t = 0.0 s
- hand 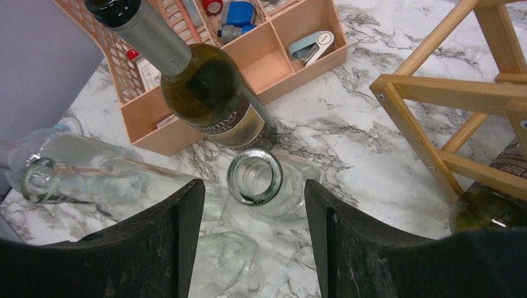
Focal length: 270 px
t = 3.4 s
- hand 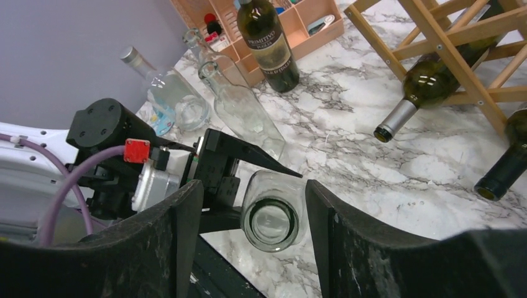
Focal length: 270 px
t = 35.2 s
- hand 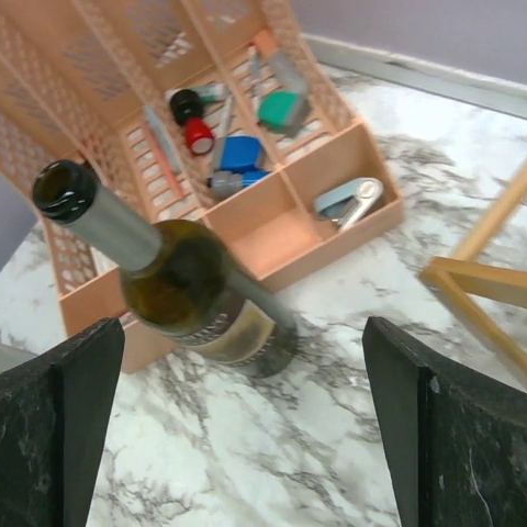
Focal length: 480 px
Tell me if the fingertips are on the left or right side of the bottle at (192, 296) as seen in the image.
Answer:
Right.
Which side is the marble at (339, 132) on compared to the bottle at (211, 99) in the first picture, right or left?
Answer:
Right.
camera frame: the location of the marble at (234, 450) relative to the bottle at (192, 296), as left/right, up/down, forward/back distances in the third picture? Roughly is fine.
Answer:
Right 2 cm, down 15 cm and forward 15 cm.
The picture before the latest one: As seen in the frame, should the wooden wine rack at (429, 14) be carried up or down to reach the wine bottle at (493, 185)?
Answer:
Down.
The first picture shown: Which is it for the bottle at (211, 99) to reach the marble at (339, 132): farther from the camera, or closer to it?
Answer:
Farther.
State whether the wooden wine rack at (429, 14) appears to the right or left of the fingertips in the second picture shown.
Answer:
Right.
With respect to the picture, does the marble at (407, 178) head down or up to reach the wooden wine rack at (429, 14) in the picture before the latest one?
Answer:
Up.
